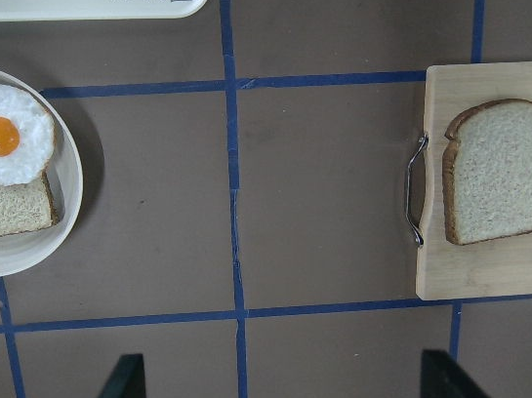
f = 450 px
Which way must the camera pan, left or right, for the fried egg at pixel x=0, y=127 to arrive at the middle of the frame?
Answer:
left
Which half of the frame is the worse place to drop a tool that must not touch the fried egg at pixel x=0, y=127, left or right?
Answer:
left
